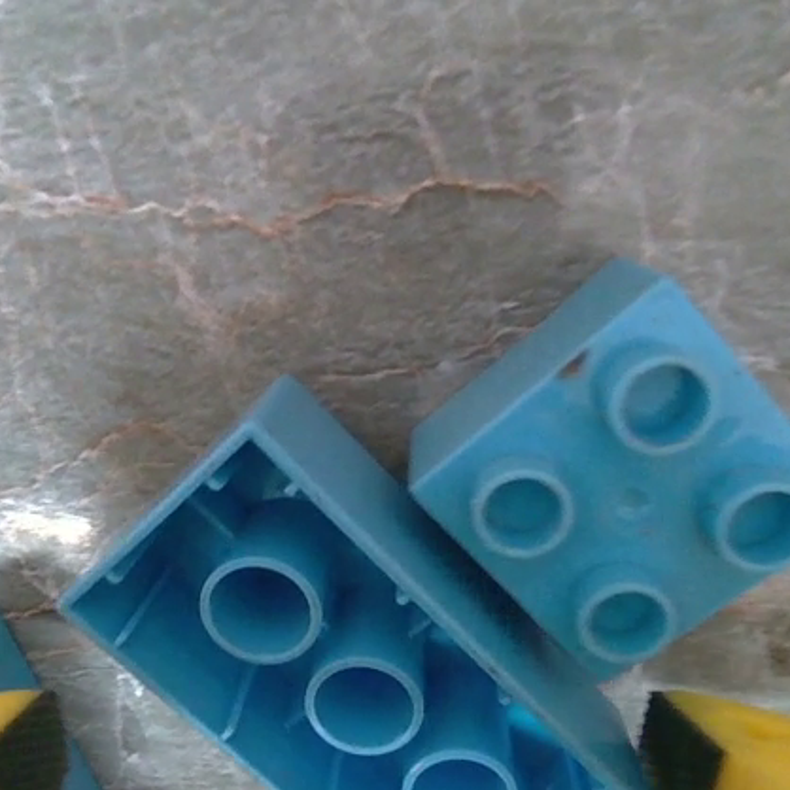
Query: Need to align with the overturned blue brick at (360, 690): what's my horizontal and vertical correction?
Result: Translate 0.1cm to the right and 1.0cm up.
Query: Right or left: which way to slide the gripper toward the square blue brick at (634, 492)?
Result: Looks like right.
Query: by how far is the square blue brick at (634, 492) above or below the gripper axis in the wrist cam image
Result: Move 3.7cm up.
